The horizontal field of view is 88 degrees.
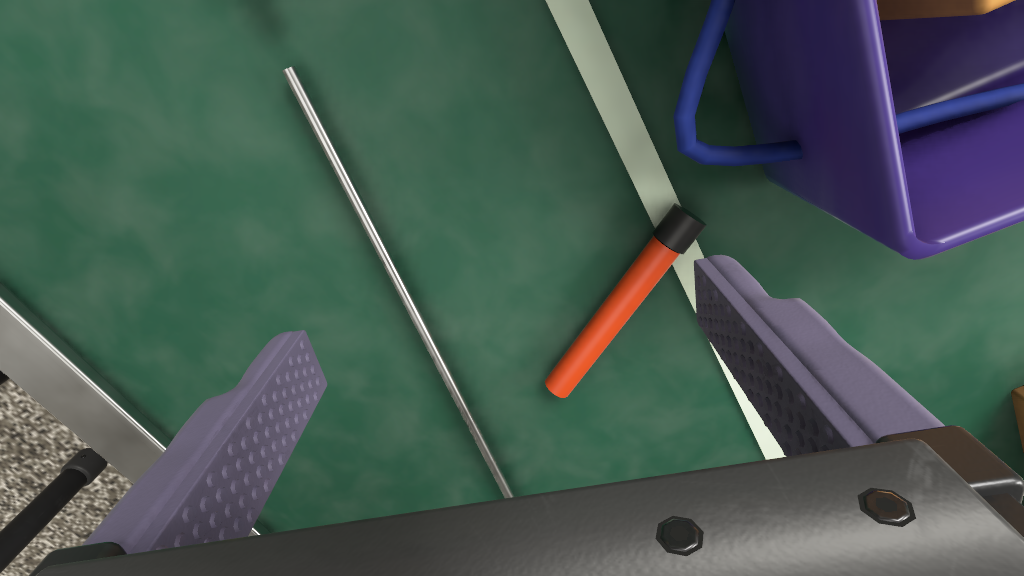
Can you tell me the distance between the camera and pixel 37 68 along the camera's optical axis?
0.303 m

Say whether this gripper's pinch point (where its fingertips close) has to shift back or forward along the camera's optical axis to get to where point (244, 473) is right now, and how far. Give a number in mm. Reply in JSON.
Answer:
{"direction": "back", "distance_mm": 39}

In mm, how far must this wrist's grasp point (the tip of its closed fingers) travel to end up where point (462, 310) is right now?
219

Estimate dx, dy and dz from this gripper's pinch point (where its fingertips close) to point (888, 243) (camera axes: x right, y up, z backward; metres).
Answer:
(0.157, 0.029, -0.065)

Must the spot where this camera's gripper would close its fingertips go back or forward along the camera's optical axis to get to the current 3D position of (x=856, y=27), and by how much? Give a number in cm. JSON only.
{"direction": "forward", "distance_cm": 2.6}

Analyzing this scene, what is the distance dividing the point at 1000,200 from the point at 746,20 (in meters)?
0.133

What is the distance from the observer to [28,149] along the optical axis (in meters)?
0.323

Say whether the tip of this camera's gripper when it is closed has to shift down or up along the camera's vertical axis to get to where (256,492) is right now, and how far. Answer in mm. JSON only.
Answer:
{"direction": "down", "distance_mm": 34}

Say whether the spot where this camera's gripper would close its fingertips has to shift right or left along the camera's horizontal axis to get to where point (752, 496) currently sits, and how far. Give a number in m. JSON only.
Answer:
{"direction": "right", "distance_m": 0.029}

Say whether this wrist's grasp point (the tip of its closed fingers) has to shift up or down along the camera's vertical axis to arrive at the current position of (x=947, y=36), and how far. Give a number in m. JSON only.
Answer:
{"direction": "up", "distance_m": 0.147}

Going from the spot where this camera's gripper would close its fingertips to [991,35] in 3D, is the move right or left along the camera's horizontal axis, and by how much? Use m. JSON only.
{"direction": "right", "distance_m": 0.263}

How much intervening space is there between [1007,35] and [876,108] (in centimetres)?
18.6

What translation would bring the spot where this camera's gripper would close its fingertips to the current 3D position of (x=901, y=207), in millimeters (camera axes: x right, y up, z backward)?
(153, 42, -51)

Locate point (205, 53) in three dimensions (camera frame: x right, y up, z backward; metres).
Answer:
(-0.173, 0.133, -0.300)

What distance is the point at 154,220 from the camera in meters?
0.342

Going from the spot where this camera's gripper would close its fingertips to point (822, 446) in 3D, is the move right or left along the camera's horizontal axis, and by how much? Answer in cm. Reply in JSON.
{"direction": "right", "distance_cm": 5.3}

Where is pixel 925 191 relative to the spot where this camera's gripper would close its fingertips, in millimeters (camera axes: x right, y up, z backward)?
(190, 54, -87)

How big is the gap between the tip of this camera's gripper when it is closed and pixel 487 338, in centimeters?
22.8

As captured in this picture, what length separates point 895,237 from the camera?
21.0cm
